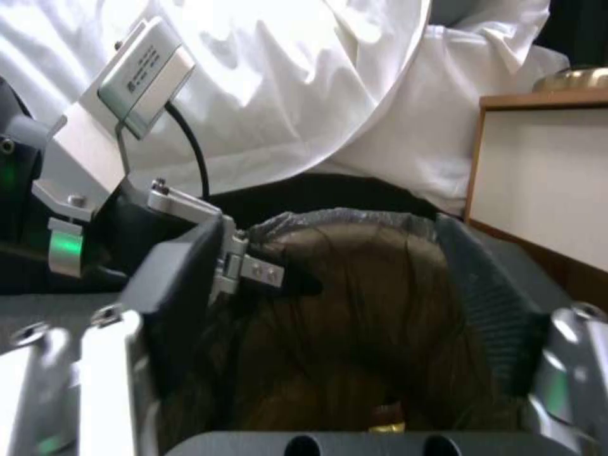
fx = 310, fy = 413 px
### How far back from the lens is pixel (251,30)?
Estimated at 36.1 cm.

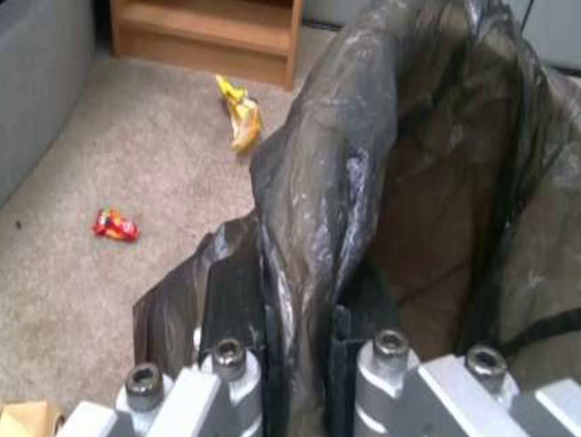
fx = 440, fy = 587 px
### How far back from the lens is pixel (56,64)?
Estimated at 65.9 cm.

